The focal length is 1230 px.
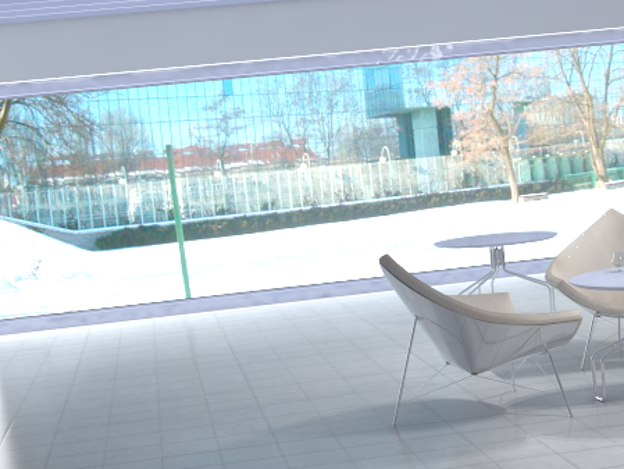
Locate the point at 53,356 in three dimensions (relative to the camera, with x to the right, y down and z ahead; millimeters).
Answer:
(-1788, 848, 8500)

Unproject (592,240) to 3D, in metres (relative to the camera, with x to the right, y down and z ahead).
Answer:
(1.54, 0.03, 6.77)

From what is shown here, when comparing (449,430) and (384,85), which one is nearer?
(449,430)

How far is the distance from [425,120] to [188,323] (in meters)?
3.71

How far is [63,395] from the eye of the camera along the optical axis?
6956 mm

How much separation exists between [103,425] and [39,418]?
1.69 ft

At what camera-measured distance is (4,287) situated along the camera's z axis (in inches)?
457

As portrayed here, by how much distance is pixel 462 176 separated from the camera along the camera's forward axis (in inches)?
478

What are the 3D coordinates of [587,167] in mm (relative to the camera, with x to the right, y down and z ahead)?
(2738, -660, 12299)

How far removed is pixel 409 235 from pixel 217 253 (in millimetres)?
1887

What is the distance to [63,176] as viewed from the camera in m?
11.6

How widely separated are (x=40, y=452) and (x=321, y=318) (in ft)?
12.5

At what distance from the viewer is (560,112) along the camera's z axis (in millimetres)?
12229

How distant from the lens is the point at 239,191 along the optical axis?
11.8 metres

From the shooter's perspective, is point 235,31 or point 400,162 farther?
point 400,162

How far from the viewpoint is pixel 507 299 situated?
5905mm

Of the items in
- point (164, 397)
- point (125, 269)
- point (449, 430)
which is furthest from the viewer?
point (125, 269)

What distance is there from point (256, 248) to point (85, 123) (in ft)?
6.55

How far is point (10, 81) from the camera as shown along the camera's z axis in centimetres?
978

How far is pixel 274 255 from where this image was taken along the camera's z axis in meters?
11.9

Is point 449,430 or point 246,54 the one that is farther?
point 246,54

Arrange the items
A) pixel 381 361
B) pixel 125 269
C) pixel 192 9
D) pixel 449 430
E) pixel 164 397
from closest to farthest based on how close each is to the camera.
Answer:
pixel 449 430
pixel 164 397
pixel 381 361
pixel 192 9
pixel 125 269

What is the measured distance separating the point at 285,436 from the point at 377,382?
114 cm
